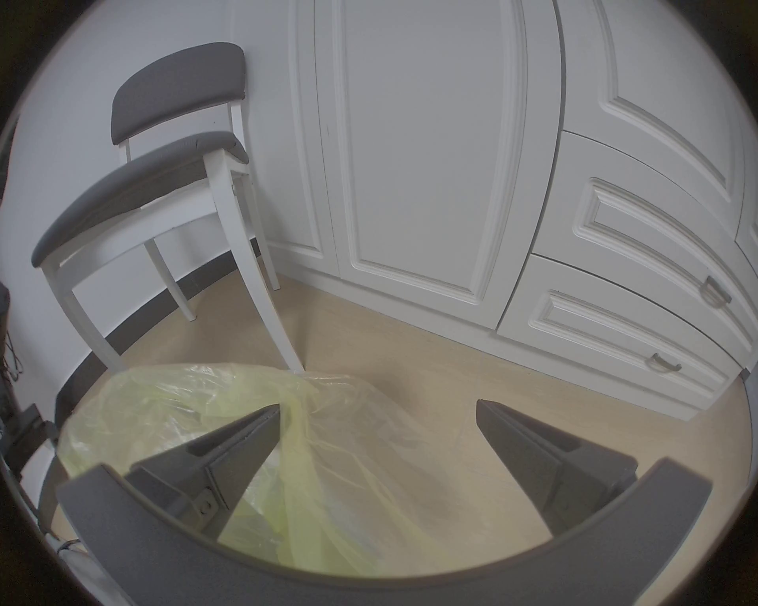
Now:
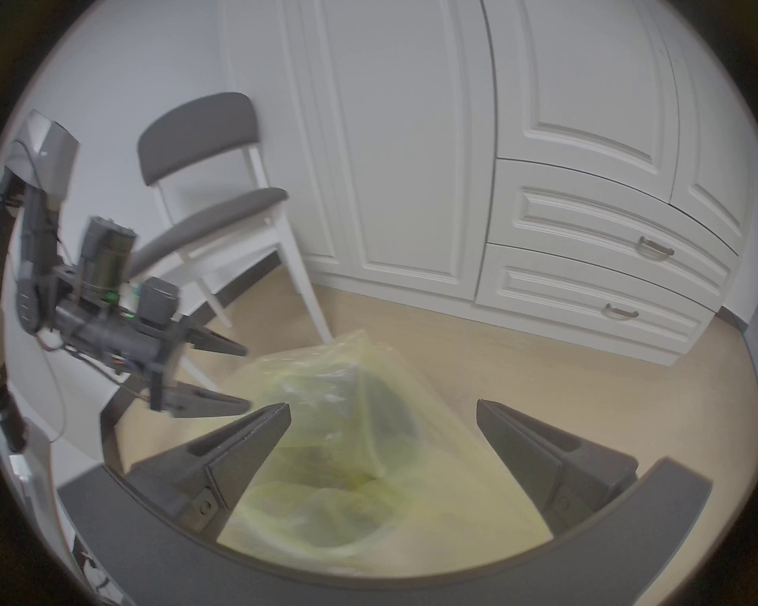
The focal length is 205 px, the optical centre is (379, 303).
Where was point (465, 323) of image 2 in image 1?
[477, 355]
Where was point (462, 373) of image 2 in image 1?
[468, 428]
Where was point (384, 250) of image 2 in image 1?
[382, 247]
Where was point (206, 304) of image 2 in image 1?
[167, 293]
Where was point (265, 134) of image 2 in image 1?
[253, 91]
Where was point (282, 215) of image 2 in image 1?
[222, 172]
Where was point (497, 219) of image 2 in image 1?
[552, 221]
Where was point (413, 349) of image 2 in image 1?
[405, 387]
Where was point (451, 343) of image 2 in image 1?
[457, 383]
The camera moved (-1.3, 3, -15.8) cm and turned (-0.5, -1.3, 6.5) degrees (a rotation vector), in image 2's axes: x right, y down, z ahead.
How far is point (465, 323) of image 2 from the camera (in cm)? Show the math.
Same point in image 1: (477, 355)
Lens distortion: too large to triangulate
Depth ≈ 59.8 cm
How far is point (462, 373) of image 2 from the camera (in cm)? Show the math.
Same point in image 1: (468, 428)
Lens distortion: too large to triangulate
Depth ≈ 47.6 cm
